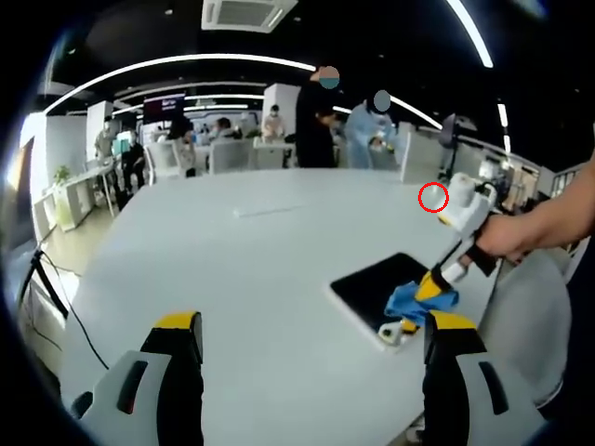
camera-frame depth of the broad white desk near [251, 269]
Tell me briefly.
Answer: About 352 mm from the camera.
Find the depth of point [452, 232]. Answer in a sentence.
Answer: It's 584 mm away.
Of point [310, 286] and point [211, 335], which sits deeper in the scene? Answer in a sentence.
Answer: Point [310, 286] is the more distant one.
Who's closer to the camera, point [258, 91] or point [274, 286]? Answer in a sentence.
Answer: Point [274, 286] is the nearer one.
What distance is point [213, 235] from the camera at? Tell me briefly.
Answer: Close to 444 mm.
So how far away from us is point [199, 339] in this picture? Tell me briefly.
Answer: Approximately 87 mm.
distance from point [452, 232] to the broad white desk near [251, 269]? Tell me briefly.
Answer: Best guess: 681 mm.
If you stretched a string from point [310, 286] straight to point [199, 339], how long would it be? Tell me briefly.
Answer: approx 253 mm
